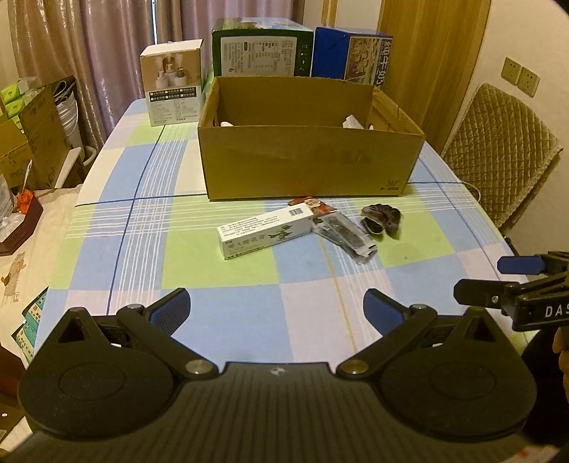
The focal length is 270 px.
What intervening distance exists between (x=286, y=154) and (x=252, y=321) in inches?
8.78

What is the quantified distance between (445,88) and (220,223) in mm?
1023

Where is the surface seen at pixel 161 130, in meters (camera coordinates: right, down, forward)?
(-0.272, -0.225, 0.553)

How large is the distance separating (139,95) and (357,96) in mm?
1408

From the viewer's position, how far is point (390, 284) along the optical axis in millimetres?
330

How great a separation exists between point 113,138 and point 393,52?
0.866 metres

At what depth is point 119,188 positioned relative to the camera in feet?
1.382

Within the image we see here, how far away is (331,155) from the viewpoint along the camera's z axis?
0.368 meters

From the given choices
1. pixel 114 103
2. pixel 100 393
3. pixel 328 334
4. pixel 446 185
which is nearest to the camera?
pixel 100 393

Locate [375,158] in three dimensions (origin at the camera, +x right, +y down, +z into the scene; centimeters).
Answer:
(14.9, -10.3, 37.7)

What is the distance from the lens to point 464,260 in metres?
0.359

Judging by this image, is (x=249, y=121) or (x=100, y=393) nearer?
(x=100, y=393)

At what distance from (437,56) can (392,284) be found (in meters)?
0.896

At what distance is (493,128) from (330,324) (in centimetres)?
95.6

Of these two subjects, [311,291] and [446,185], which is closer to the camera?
[311,291]

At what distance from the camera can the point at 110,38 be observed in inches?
39.07

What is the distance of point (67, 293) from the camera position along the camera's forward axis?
0.278 meters

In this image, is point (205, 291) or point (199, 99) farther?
point (199, 99)

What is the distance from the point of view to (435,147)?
103.6cm

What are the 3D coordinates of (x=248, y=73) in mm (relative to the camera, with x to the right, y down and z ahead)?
(-60, -316, 483)

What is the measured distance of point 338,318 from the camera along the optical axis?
296 mm

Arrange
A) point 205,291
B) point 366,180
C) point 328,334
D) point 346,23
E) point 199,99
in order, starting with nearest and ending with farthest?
point 328,334
point 205,291
point 366,180
point 199,99
point 346,23

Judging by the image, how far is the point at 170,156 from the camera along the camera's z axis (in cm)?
48.9
